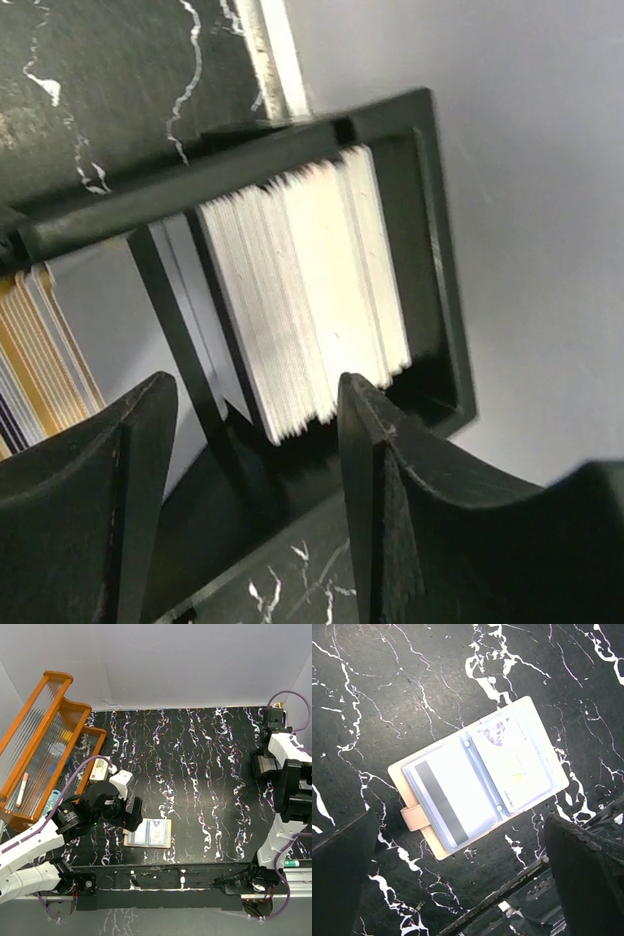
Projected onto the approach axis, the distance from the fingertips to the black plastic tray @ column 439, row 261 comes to 4.9 centimeters.
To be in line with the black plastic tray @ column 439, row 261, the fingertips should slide 6.0 centimeters to the right.
